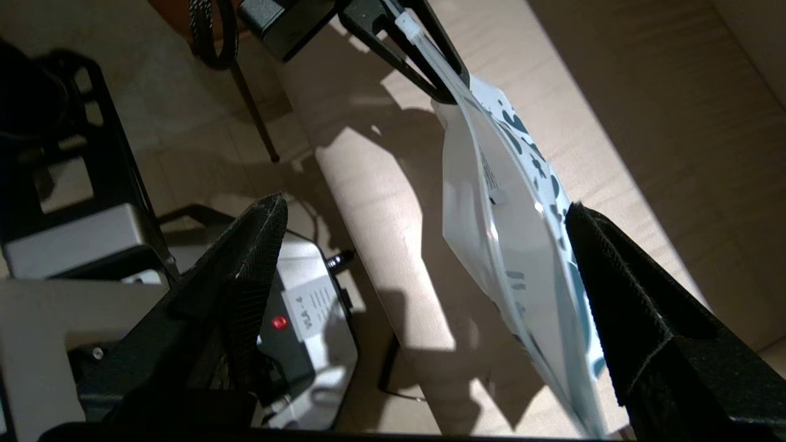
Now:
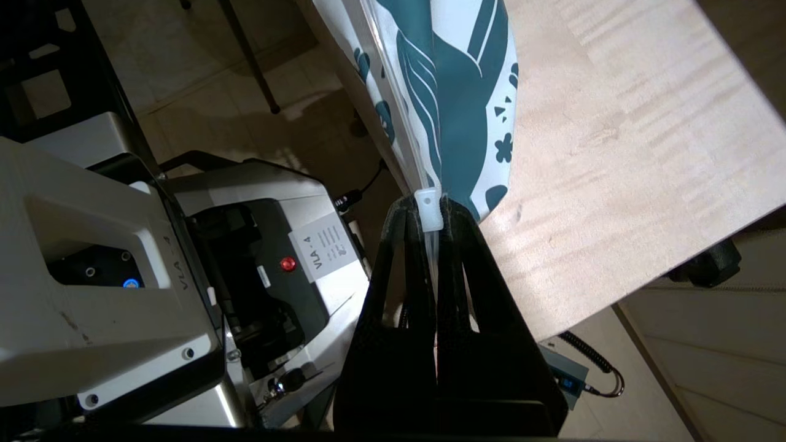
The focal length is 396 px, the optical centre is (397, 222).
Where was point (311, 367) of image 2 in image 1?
[295, 426]
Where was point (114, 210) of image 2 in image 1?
[131, 316]
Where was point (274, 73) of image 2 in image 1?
[275, 123]
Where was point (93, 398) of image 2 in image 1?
out of view
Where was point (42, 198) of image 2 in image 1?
[76, 330]
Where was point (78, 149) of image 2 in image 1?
[96, 238]
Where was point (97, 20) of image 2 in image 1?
[110, 59]
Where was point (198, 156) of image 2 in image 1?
[201, 210]
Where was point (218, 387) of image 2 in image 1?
out of view
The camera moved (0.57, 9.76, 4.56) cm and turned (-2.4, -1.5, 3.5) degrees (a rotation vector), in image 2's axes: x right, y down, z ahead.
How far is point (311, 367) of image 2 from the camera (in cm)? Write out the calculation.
Match in image 1: (295, 426)
Lens distortion: small
Without the rotation = (295, 426) rotated by (2.4, 1.5, -3.5) degrees = (320, 410)
Disparity in y = 410 - 367 = 43 px
Pixels from centre = 410 - 222 = 188 px
Depth = (focal length × move down - pixels from centre × move ahead) / disparity = (396 × 9.76 - 188 × 4.56) / 43 = (3864.96 - 857.28) / 43 = 3007.68 / 43 = 69.9 cm
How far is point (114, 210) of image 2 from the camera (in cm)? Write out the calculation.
Match in image 1: (131, 316)
Lens distortion: small
Without the rotation = (131, 316) rotated by (2.4, 1.5, -3.5) degrees = (154, 313)
Disparity in y = 313 - 210 = 103 px
Pixels from centre = 313 - 222 = 91 px
Depth = (focal length × move down - pixels from centre × move ahead) / disparity = (396 × 9.76 - 91 × 4.56) / 103 = (3864.96 - 414.96) / 103 = 3450 / 103 = 33.5 cm
